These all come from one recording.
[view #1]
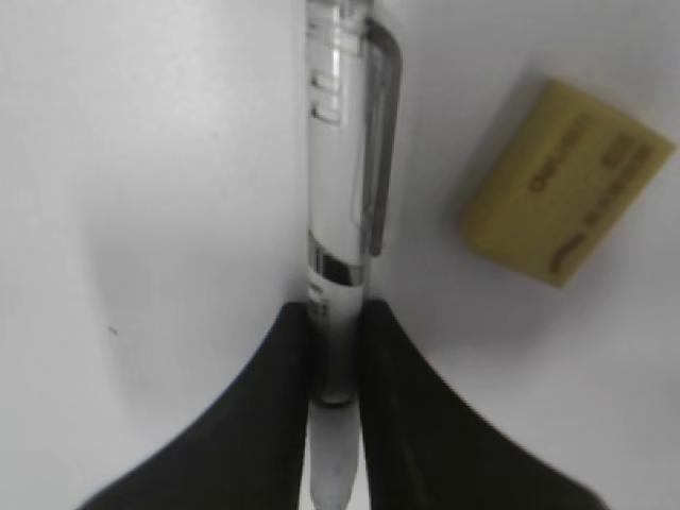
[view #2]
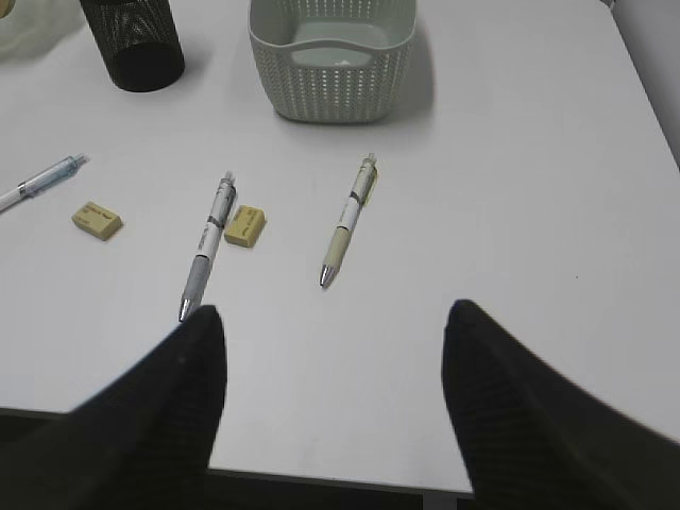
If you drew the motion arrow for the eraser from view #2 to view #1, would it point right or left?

Right

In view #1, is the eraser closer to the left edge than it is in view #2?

No

